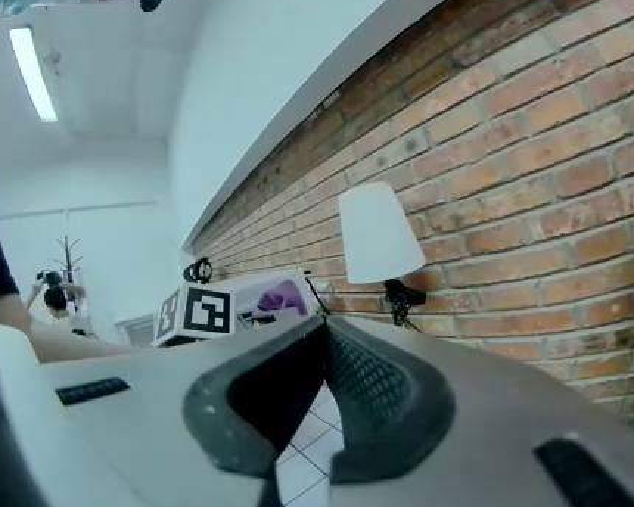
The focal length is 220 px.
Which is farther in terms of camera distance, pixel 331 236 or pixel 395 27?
pixel 331 236

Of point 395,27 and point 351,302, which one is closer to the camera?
point 395,27

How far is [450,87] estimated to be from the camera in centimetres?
31.9

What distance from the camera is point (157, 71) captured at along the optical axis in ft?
4.858

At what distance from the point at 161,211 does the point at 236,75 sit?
2.657 m

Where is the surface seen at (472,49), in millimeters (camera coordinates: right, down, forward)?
(302, -373, 255)

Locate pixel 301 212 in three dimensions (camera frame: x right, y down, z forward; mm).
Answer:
(-56, -143, 781)

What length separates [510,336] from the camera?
35.8 cm

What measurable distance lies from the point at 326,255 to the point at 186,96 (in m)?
1.880

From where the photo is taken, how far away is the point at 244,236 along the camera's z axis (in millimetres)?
1255

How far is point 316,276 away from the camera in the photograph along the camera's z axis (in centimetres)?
79.4

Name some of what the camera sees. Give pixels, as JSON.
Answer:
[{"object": "cloth", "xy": [276, 298]}]

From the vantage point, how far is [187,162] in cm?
155.3

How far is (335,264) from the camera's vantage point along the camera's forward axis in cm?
70.5

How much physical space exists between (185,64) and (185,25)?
1.230 feet

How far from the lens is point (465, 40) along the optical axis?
25.6 centimetres

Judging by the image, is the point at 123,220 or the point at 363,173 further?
the point at 123,220

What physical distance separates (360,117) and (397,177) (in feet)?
0.633
